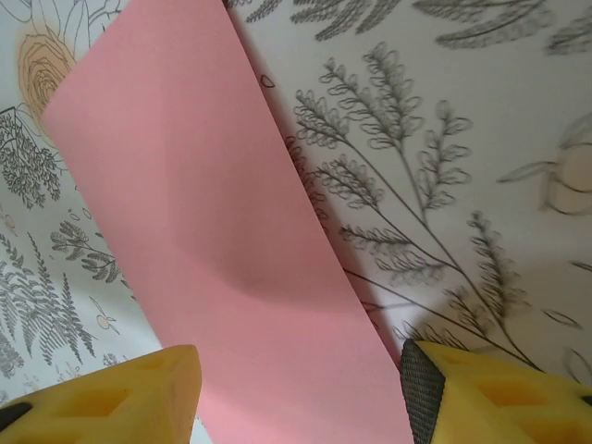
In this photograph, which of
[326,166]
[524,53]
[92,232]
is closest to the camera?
[524,53]

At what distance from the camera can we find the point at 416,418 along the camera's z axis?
0.084 metres

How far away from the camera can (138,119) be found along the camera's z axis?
113 millimetres

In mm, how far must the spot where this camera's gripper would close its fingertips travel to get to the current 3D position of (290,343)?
21

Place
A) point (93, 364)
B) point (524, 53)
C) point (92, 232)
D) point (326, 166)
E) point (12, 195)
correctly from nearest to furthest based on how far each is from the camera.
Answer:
point (524, 53), point (326, 166), point (92, 232), point (12, 195), point (93, 364)

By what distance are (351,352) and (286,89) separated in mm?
74

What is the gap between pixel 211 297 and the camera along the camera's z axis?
0.410ft

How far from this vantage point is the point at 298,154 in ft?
0.299

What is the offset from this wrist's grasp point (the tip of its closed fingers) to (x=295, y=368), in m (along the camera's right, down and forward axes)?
(-0.002, 0.012, 0.023)

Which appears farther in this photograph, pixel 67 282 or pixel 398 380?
pixel 67 282

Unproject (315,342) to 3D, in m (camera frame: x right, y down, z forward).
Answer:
(0.005, 0.036, 0.109)

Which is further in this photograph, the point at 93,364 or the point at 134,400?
the point at 93,364

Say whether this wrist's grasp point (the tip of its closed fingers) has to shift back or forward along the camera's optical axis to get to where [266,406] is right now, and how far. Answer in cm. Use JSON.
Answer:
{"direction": "forward", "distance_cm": 3.7}

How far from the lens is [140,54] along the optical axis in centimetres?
10.5

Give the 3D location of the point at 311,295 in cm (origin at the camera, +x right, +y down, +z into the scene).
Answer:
(0.4, 2.1, 10.4)

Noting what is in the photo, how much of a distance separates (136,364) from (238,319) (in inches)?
1.86

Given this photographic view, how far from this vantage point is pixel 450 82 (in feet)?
0.230

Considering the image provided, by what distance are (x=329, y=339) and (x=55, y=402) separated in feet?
0.221

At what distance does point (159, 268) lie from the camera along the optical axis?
134 mm

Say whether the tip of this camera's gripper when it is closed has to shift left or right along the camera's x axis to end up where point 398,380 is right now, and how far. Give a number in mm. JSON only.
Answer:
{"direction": "right", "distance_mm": 26}

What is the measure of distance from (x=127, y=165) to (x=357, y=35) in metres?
0.088

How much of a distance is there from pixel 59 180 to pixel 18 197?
42 mm

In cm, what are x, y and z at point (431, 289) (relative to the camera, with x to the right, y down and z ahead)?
(3.2, 1.6, 8.6)

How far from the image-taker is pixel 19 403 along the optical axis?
0.206 feet

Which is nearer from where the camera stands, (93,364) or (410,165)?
(410,165)

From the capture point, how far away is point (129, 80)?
0.110m

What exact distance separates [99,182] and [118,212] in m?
0.013
